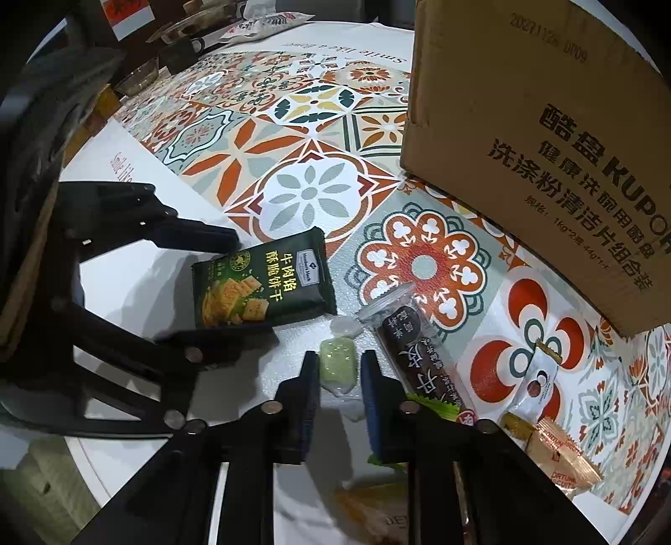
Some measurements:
Range to the point at x=524, y=123? [meters]
=> approximately 0.076 meters
Could you estimate how far the point at x=244, y=339 is from the camera? [meters]
=> approximately 0.112 meters
Give me the direct distance from the point at x=524, y=123 to the point at x=146, y=270. [meters]
=> approximately 0.259 meters
is the point at x=177, y=419 nearer to camera compared to the point at x=435, y=359
Yes or no?
=> yes
How far from the camera would you say the point at x=146, y=270 is? [meters]
=> approximately 0.163 meters
